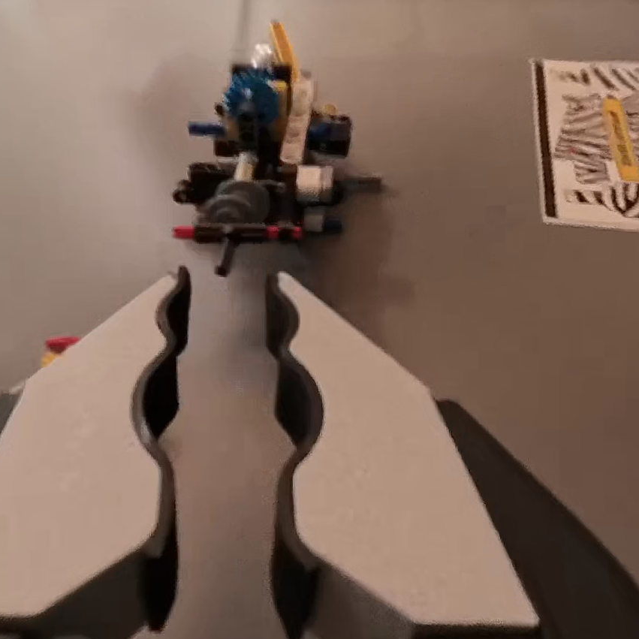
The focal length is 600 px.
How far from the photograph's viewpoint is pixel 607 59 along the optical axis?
359 millimetres

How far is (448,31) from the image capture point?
1.291 ft

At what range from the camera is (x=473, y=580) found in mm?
70

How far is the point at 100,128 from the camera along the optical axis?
1.044 feet

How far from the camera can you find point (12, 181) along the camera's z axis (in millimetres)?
283

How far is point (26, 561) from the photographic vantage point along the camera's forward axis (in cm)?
6.4

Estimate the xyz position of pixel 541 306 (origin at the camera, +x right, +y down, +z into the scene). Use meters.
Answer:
(0.075, -0.004, 0.228)

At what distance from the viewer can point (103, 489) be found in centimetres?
7.4

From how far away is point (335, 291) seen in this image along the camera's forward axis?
0.23 metres

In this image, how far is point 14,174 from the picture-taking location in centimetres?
28.7
